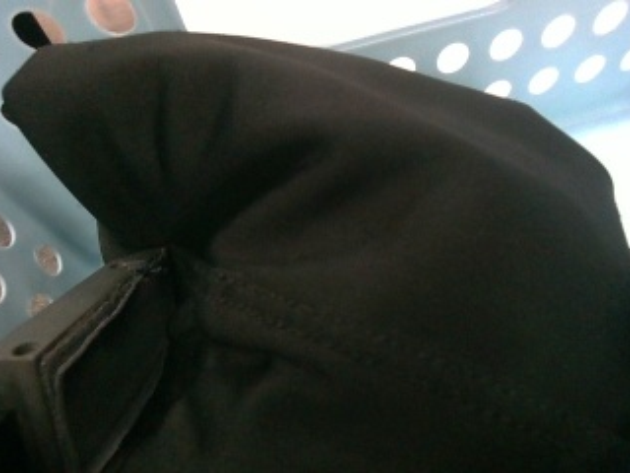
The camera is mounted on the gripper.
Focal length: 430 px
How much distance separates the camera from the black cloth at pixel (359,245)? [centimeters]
6.7 centimeters.
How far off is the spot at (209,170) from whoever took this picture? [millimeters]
75 millimeters.
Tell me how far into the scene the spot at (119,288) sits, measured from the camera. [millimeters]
73 millimeters.
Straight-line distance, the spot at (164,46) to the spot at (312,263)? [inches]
1.8 inches.
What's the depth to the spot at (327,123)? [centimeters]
6.8 centimeters.
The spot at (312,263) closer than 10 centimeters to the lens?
Yes.
